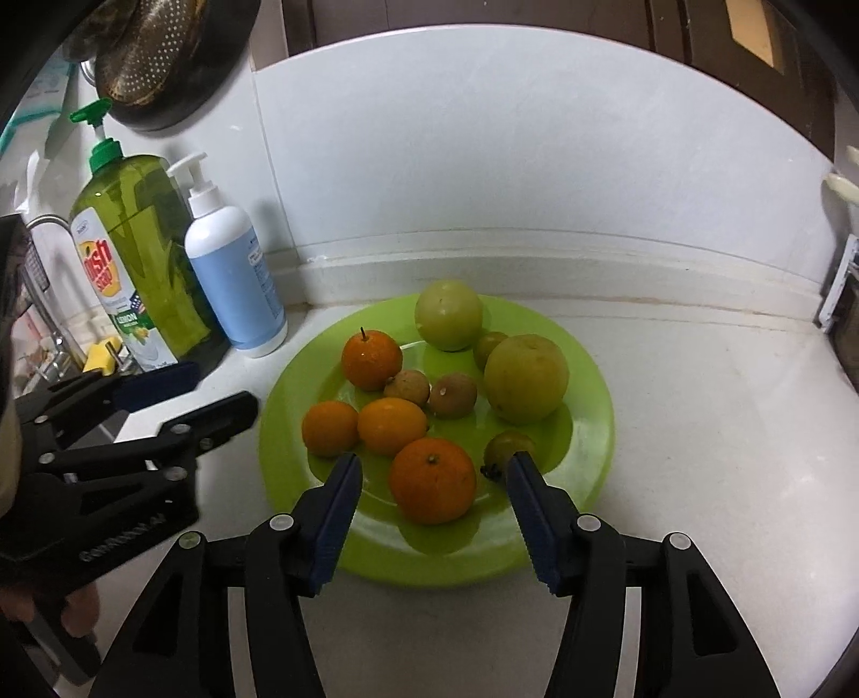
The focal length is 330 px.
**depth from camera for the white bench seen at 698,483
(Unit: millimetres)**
151mm

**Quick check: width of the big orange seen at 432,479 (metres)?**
0.040m

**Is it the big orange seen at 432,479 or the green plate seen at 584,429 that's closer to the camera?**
The big orange

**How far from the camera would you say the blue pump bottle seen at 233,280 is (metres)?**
0.217m

